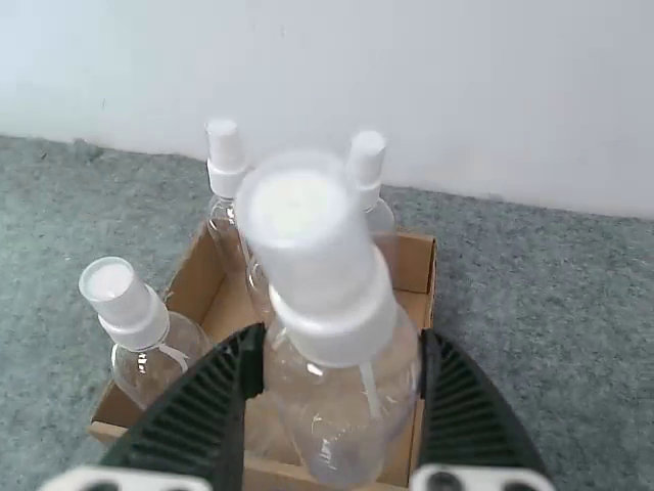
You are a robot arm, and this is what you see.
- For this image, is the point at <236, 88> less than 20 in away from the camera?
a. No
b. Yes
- b
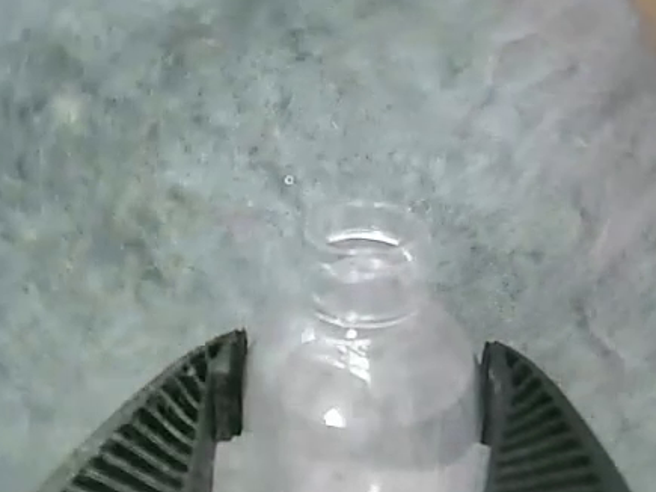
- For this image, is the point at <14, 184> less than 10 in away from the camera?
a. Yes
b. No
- a
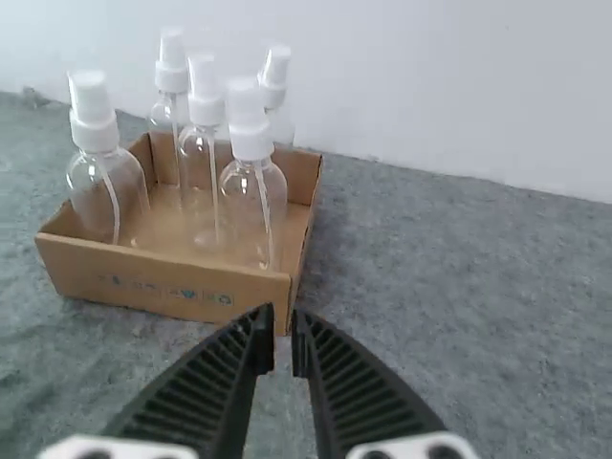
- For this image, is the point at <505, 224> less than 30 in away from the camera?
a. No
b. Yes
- b
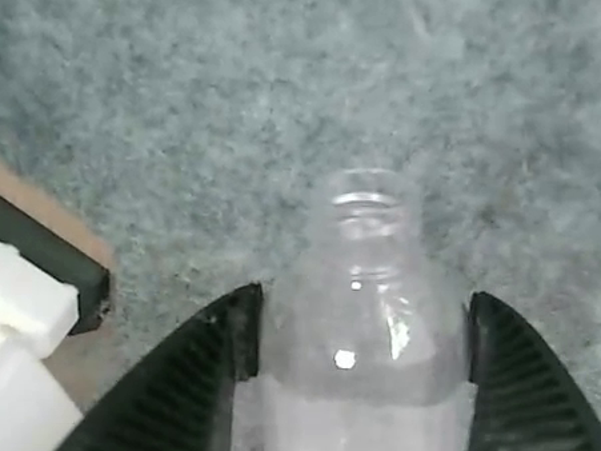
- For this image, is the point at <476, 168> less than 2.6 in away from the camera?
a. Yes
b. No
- b
